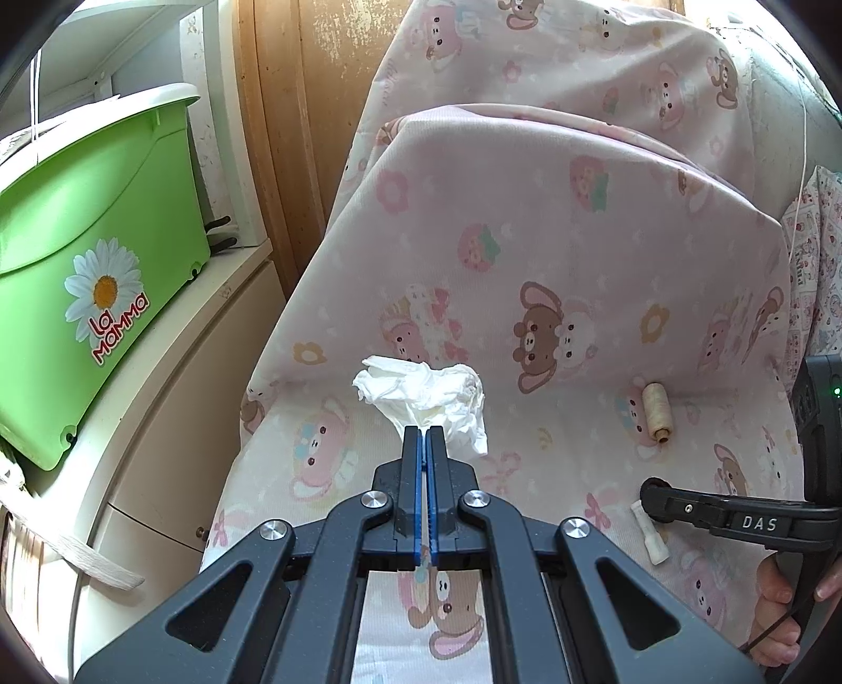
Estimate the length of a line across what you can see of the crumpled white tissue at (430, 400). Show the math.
Actual size ≈ 6.3 cm
Endpoints: (353, 382), (483, 413)
Size in the image = √((483 − 353)² + (413 − 382)²) = 134 px
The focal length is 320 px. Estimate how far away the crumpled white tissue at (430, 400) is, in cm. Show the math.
Depth = focal length × actual size / size in the image = 320 × 6.3 / 134 = 15.0 cm
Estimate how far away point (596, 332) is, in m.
0.21
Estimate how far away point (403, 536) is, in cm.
7.1
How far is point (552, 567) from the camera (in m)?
0.06
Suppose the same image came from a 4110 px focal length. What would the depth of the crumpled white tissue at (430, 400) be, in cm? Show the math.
Depth = focal length × actual size / size in the image = 4110 × 6.3 / 134 = 193.2 cm
